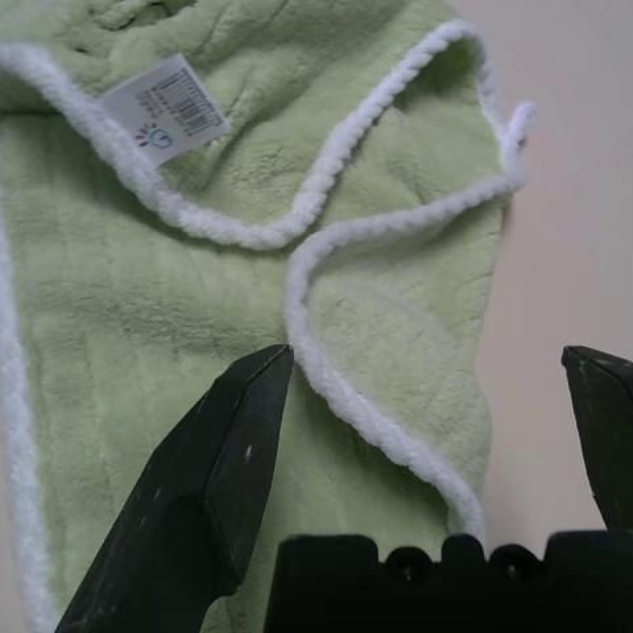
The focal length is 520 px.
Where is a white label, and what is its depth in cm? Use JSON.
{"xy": [166, 107], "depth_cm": 14.2}
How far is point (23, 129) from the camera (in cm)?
16.0
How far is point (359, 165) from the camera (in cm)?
20.3
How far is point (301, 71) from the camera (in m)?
0.197
